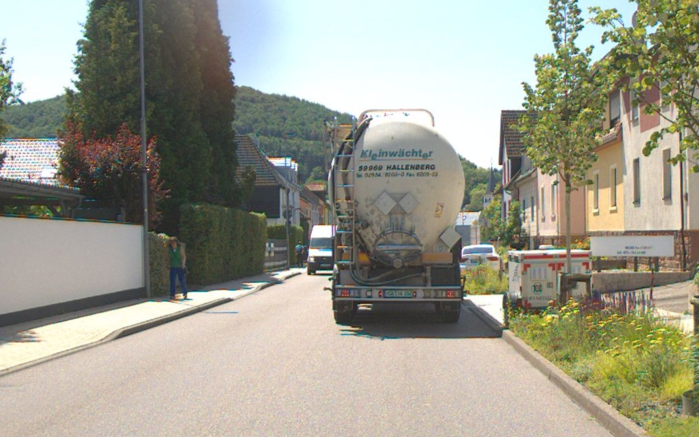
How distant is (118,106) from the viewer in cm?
3870

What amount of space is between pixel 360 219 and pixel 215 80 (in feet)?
96.2

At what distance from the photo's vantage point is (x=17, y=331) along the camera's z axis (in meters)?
18.5

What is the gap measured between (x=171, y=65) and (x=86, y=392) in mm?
31681

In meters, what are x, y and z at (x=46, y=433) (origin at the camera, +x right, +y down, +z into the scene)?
(-2.50, 1.70, 9.18)

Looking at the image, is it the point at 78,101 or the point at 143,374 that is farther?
the point at 78,101

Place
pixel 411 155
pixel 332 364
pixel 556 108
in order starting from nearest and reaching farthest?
pixel 332 364 → pixel 556 108 → pixel 411 155

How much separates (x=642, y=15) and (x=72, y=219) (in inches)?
773

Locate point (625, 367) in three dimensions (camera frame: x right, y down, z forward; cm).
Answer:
(281, 145, 1094)

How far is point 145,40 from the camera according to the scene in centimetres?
4074

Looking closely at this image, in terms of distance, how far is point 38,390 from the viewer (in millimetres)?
11978

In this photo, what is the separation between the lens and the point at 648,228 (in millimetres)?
35940

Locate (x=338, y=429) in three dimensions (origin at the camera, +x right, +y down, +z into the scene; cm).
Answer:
(-10, 171, 926)

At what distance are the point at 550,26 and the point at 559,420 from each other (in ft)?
29.2

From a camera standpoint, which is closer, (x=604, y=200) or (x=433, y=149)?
(x=433, y=149)

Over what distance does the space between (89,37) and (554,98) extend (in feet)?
85.0

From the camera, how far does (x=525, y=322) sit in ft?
61.5

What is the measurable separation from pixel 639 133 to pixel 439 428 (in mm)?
29566

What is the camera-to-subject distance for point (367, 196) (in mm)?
19233

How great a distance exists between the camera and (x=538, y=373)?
42.9ft

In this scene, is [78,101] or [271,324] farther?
[78,101]

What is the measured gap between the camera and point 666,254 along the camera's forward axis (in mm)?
32265

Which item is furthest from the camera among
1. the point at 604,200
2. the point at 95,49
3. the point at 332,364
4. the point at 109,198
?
the point at 604,200
